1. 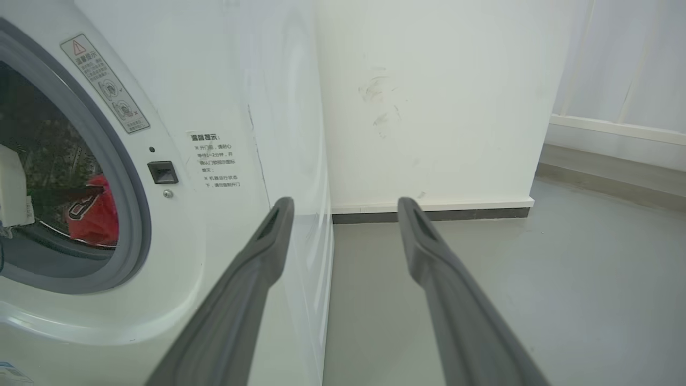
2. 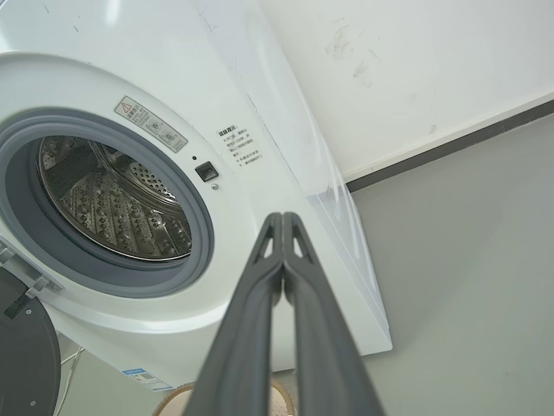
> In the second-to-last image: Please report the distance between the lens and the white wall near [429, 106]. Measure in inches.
About 30.8 inches.
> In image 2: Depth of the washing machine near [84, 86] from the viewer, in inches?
12.2 inches.
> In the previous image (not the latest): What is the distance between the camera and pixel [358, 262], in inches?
Its depth is about 32.0 inches.
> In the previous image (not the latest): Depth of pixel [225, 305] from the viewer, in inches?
Estimated at 2.6 inches.
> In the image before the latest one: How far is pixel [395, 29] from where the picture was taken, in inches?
Looks like 27.5 inches.
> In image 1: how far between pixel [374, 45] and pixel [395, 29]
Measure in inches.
Around 2.7 inches, point to point.
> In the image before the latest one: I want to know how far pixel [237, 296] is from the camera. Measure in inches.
Maybe 2.7 inches.
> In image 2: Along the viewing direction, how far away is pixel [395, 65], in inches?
The depth is 31.3 inches.
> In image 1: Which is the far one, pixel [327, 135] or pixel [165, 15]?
Pixel [327, 135] is the more distant one.
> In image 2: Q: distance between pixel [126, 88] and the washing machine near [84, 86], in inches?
The distance is about 2.0 inches.
